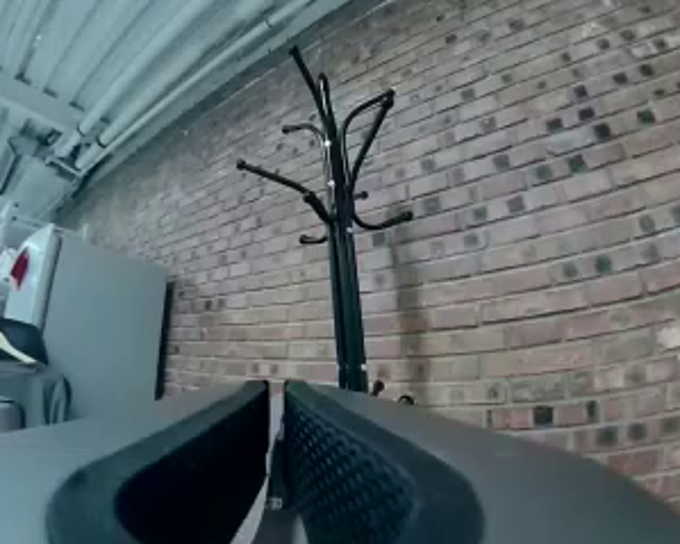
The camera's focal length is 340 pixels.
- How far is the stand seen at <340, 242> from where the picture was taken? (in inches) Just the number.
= 25.3
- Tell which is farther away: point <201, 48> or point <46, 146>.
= point <46, 146>
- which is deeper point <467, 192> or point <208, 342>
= point <208, 342>
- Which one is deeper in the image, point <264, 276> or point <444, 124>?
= point <264, 276>
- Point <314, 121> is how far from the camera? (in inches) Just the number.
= 46.6
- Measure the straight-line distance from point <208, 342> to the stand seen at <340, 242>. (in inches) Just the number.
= 33.4
